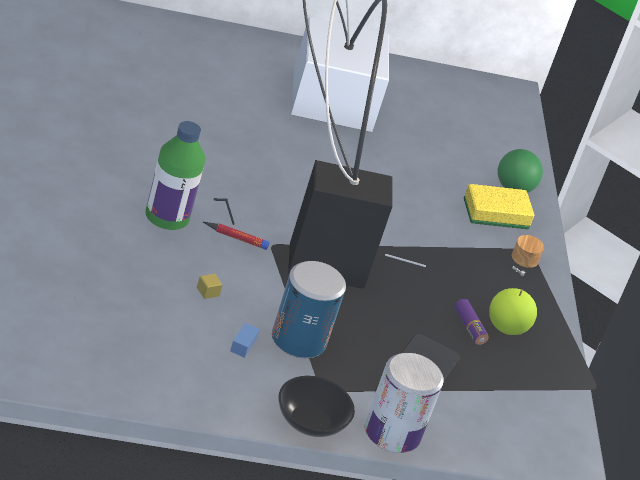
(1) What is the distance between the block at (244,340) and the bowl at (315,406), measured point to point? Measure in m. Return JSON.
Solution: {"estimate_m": 0.13}
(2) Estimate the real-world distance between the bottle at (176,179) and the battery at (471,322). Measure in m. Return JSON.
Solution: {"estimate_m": 0.44}
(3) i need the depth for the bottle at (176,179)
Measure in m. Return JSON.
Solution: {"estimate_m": 2.75}
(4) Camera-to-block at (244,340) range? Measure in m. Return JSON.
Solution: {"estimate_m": 2.65}
